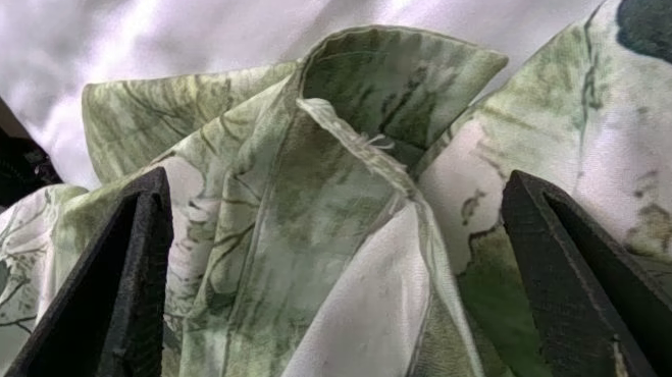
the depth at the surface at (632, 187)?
About 11.9 cm.
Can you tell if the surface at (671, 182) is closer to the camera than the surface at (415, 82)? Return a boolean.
True
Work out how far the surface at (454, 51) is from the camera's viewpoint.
About 14.2 cm.
